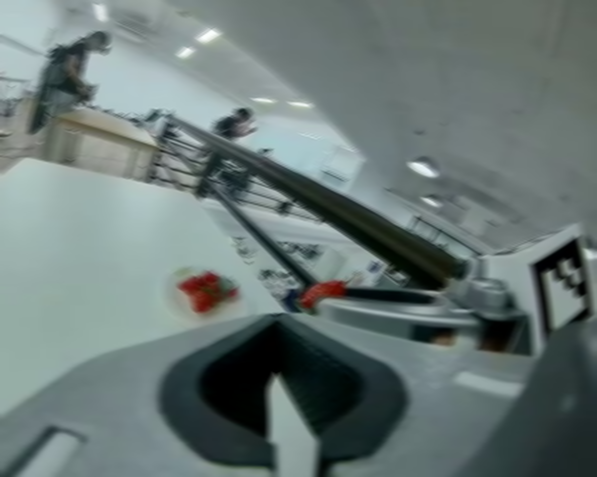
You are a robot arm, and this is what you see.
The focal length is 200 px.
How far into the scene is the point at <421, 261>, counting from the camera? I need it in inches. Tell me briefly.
Roughly 14.1 inches from the viewpoint.
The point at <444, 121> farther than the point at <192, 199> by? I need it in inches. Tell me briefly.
Looks like 107.1 inches.
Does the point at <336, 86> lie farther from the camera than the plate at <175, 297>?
yes
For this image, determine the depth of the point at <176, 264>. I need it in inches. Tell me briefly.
Estimated at 14.2 inches.
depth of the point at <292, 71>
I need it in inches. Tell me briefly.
About 93.3 inches from the camera.
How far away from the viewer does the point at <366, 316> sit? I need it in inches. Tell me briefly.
Roughly 4.8 inches from the viewpoint.
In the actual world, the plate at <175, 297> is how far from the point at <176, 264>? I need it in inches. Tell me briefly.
That's roughly 4.1 inches.
